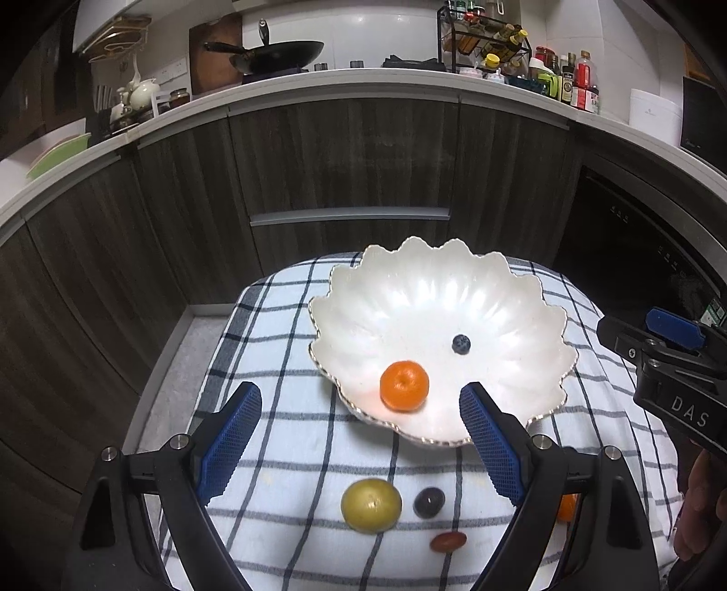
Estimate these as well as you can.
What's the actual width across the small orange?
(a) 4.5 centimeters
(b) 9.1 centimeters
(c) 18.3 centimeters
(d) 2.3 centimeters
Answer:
(a)
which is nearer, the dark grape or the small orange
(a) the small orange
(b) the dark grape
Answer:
(b)
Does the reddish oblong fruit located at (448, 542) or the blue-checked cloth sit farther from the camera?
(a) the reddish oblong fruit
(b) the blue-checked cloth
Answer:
(b)
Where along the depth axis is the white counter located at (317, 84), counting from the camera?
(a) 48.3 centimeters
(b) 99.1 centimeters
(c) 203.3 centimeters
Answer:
(a)
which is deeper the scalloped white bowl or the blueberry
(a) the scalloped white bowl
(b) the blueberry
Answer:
(a)
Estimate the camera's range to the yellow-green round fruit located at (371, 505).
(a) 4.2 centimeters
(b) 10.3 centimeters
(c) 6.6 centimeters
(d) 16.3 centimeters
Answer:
(d)
